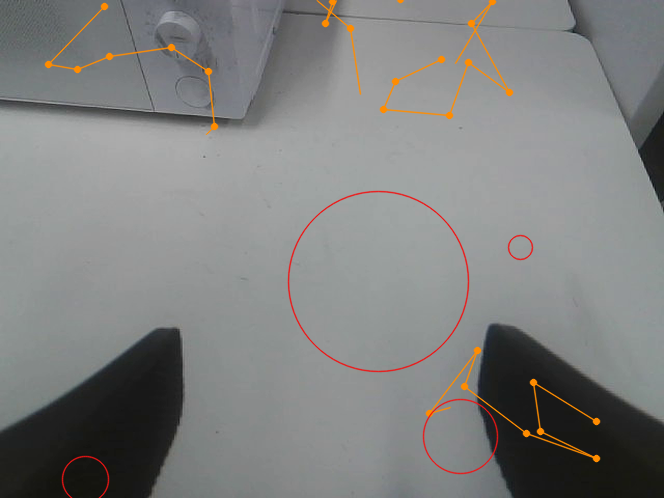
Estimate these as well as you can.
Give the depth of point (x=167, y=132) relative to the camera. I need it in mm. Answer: Roughly 534 millimetres
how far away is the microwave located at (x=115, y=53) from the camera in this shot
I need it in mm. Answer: Roughly 478 millimetres
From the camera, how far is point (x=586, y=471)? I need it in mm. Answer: Roughly 78 millimetres
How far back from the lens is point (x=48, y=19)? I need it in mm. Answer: Roughly 459 millimetres
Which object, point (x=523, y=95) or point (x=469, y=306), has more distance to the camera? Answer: Point (x=523, y=95)
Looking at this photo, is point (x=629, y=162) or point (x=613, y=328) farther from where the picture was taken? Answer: Point (x=629, y=162)
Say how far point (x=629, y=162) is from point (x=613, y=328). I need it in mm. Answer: Roughly 208 millimetres
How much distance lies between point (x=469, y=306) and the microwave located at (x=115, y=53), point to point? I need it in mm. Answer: Roughly 385 millimetres
